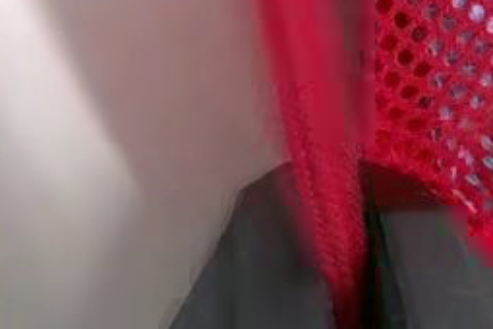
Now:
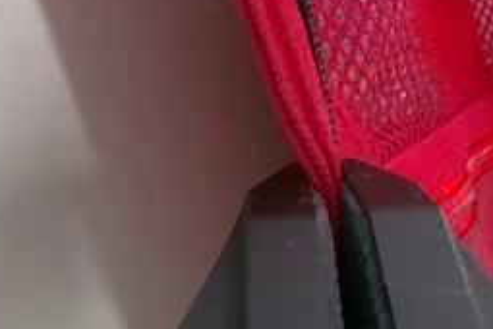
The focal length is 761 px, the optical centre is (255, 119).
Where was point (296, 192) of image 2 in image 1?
on the gripper
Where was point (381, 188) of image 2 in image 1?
on the gripper
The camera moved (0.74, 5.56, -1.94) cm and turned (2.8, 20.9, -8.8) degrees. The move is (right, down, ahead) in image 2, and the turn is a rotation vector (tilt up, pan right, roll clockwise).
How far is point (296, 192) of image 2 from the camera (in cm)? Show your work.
In image 1: it moves with the camera, so can't triangulate
Estimated depth ~ 8.0 cm
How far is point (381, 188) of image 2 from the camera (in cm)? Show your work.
In image 1: it moves with the camera, so can't triangulate
Estimated depth ~ 8.1 cm
